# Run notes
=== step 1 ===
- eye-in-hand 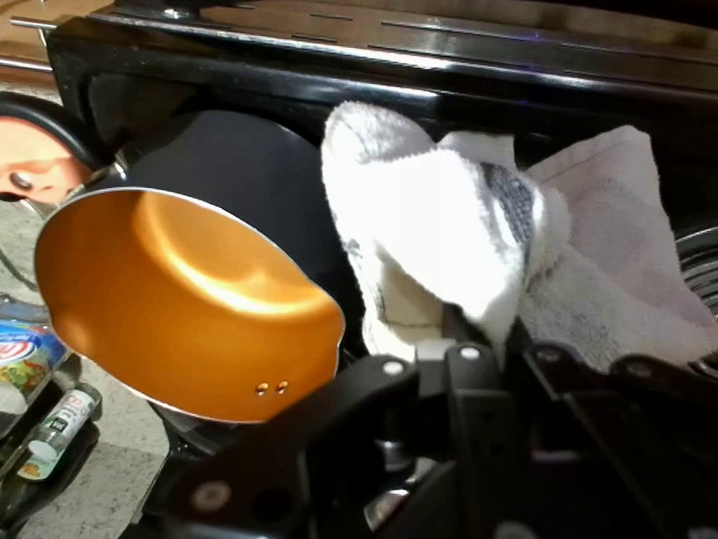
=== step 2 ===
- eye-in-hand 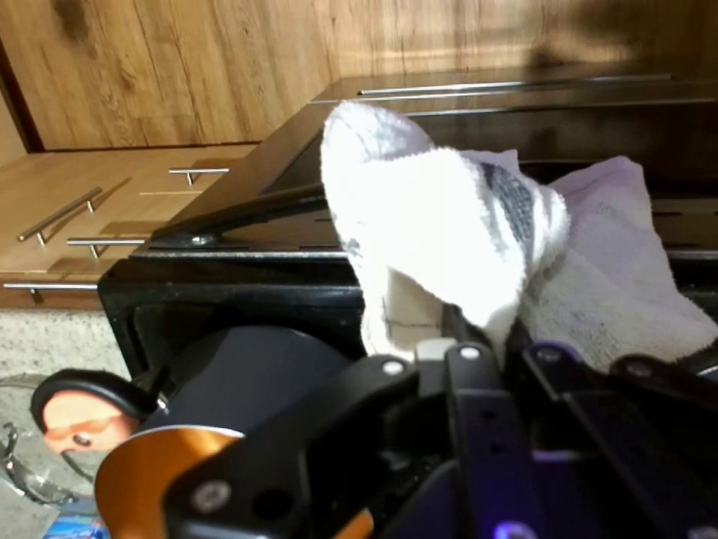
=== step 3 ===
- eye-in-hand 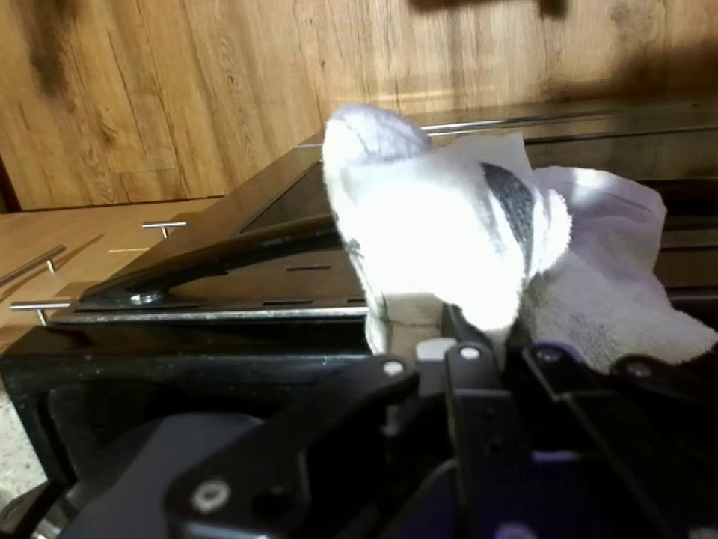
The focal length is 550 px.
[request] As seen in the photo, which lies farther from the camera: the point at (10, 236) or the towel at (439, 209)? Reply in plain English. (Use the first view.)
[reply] I think the point at (10, 236).
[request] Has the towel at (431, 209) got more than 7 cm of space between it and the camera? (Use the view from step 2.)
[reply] yep
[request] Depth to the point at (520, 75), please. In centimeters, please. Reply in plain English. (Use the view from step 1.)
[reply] The depth is 40.2 cm.
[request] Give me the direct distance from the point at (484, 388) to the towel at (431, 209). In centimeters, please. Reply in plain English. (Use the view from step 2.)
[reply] 6.2 cm or so.
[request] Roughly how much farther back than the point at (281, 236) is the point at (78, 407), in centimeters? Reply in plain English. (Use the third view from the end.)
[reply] The point at (78, 407) is farther by 43.3 cm.
